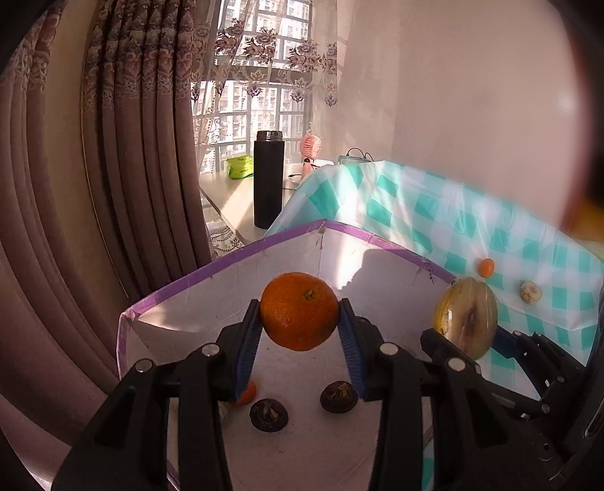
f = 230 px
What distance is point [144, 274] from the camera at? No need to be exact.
68 cm

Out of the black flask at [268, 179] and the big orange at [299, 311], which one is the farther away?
the black flask

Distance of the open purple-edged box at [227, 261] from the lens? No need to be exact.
26 cm

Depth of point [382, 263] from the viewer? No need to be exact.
31 cm

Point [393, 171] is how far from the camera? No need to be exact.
55 cm

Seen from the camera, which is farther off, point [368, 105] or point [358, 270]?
point [368, 105]

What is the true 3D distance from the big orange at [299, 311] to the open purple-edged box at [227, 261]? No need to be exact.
18 cm

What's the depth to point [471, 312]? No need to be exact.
13 cm

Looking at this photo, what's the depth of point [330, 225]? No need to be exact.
34 cm

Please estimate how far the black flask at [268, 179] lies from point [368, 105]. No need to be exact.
74 cm

